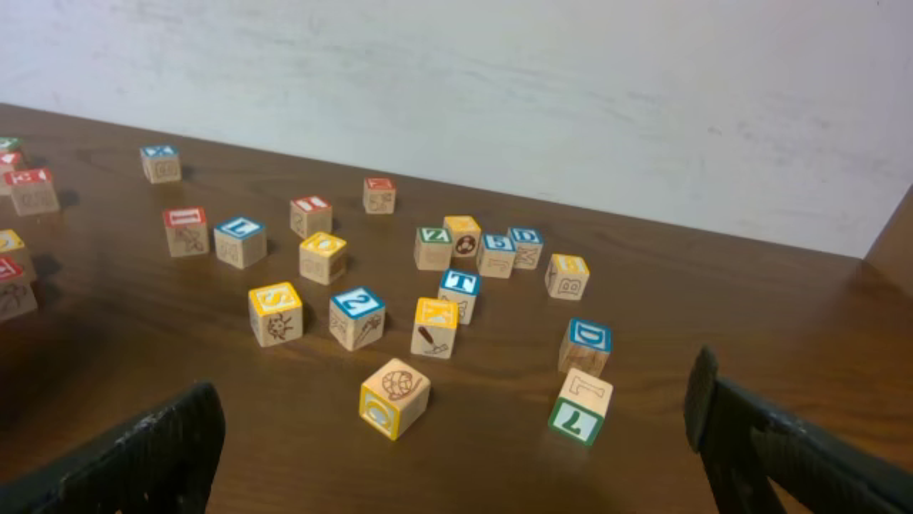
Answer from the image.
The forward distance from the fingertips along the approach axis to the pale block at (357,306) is 0.212 m.
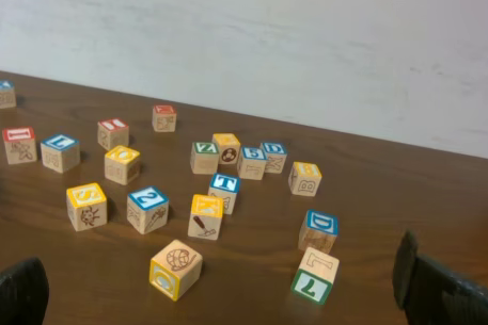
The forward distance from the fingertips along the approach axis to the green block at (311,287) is 0.152 m.
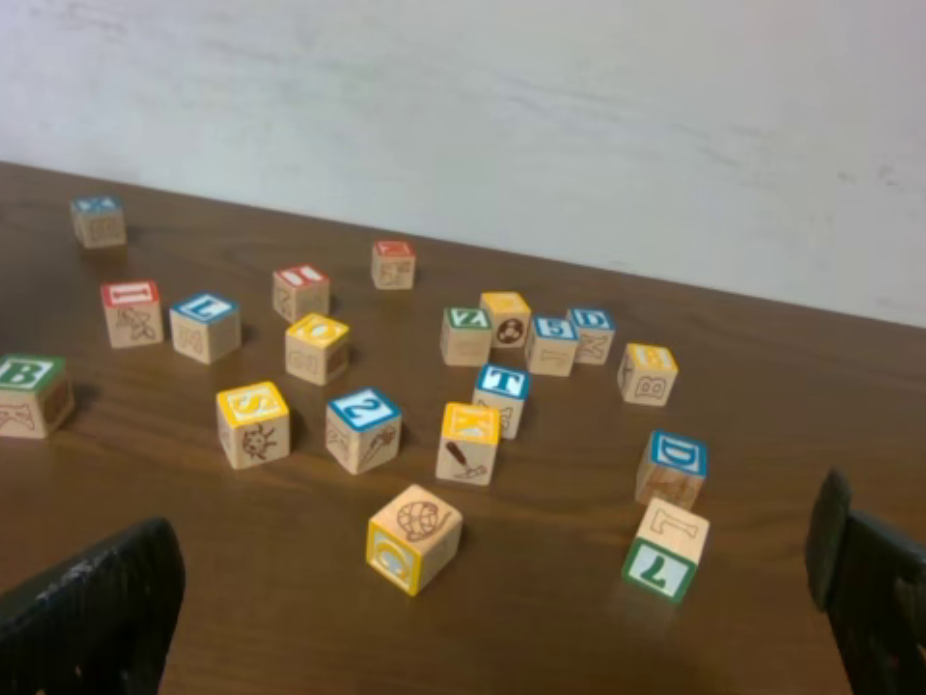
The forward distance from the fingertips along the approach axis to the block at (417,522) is 0.145 m.
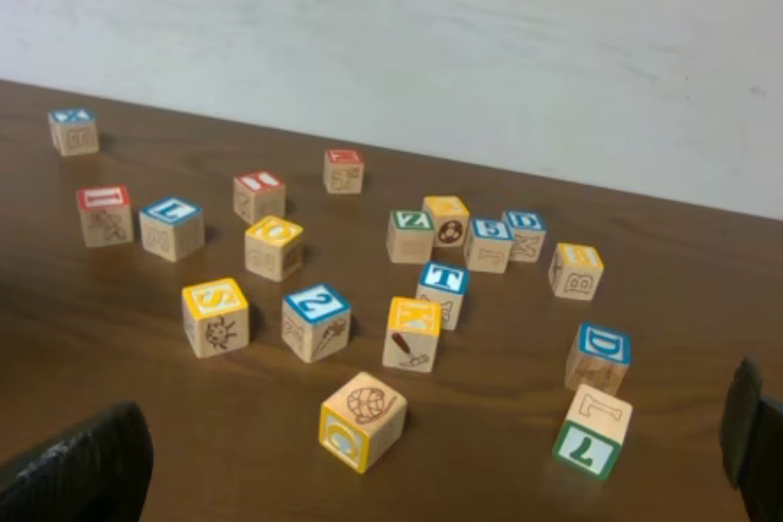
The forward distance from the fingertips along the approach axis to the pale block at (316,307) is 0.212 m.
